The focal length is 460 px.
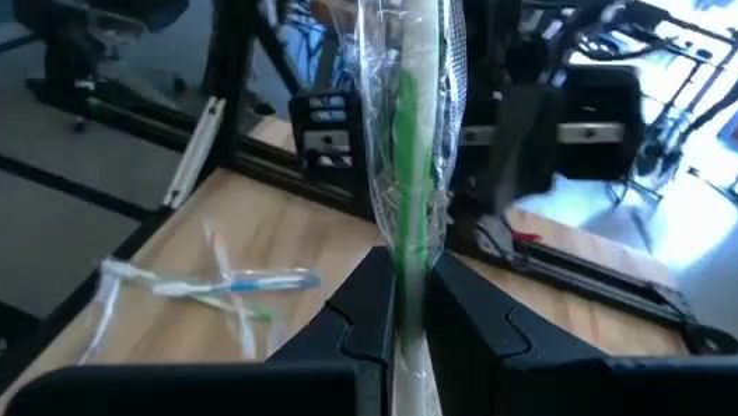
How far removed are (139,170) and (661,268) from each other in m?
1.860

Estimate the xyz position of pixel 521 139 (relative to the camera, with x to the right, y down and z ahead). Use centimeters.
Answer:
(7.0, -3.2, 20.8)

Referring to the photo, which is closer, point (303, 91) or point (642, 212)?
point (303, 91)

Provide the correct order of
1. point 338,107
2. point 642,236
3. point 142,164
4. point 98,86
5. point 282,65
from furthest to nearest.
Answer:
point 642,236 > point 142,164 > point 98,86 > point 282,65 > point 338,107

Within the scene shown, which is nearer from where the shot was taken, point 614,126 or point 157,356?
point 614,126

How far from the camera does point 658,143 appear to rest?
118.53 inches

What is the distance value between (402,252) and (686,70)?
3.891 metres

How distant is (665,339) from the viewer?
2.120 ft

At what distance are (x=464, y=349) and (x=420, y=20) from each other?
62 millimetres

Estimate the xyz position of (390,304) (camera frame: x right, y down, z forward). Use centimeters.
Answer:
(0.4, 1.6, 7.7)

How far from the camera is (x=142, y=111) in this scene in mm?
685

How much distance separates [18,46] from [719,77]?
14.227 feet

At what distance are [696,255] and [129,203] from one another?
3.018 metres

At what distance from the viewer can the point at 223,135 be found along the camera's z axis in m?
0.623

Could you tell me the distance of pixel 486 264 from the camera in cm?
66.3

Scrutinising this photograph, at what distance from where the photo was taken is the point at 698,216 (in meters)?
3.114

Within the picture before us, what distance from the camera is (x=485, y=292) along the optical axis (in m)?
0.081

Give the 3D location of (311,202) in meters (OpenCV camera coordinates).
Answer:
(-0.082, -0.009, 0.658)

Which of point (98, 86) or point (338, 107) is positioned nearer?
point (338, 107)

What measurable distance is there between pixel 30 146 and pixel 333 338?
2.239 m

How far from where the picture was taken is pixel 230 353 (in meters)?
0.444

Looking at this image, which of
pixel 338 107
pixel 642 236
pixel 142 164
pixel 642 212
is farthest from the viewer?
pixel 642 212

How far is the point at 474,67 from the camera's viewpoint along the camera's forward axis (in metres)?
0.248
